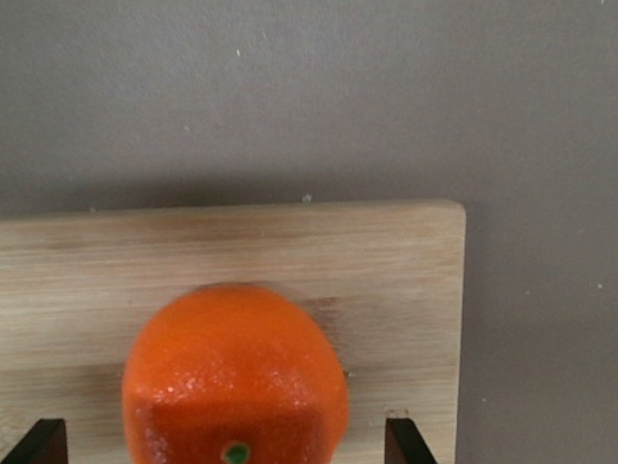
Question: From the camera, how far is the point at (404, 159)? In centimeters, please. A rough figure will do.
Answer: ~22 cm

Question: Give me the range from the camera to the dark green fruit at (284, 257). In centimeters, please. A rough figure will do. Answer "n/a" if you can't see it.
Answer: n/a

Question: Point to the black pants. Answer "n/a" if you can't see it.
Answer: n/a

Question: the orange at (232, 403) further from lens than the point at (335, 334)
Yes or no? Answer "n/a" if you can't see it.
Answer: no

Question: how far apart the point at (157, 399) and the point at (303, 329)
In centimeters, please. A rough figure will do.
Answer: ~5 cm

